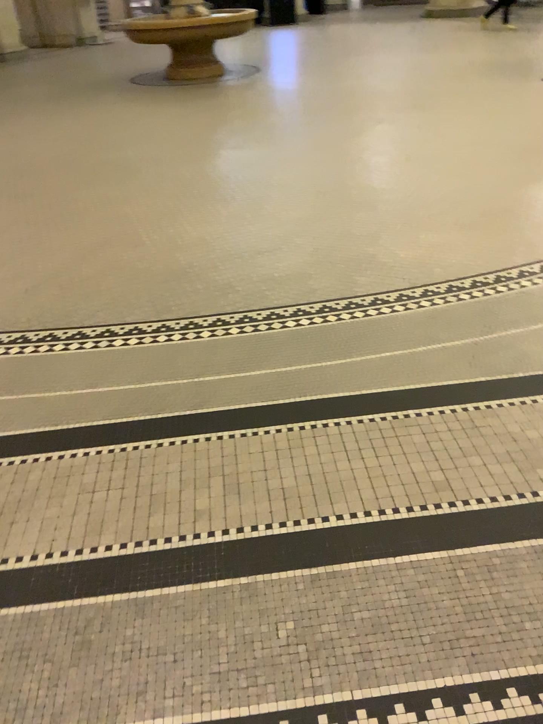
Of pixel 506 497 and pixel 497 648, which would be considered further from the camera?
pixel 506 497

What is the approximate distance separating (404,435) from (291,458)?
1.25 ft

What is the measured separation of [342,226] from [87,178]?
2.28m

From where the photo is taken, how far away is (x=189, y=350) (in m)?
2.48

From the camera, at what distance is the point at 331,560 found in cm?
156

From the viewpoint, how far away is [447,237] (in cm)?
329

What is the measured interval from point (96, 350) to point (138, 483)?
34.2 inches

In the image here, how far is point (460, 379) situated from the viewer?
7.19 feet

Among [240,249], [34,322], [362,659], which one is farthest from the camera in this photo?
[240,249]

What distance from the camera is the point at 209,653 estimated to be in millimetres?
1362

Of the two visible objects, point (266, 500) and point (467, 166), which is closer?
point (266, 500)

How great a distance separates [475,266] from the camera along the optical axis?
9.78 ft

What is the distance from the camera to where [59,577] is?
5.15 feet

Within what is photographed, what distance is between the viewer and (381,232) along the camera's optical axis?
341 centimetres

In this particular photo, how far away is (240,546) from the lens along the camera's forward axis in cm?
162

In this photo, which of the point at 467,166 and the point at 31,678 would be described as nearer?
the point at 31,678

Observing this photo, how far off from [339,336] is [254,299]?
0.51m

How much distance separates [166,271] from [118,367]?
889 millimetres

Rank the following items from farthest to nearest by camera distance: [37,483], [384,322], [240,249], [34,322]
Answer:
[240,249]
[34,322]
[384,322]
[37,483]

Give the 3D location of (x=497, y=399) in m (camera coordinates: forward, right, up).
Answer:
(2.08, 0.79, -0.15)

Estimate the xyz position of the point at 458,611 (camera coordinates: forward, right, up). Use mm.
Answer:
(1410, 442, -604)

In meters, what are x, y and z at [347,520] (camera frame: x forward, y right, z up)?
(1.67, 0.22, -0.46)

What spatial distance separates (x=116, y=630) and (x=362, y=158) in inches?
160
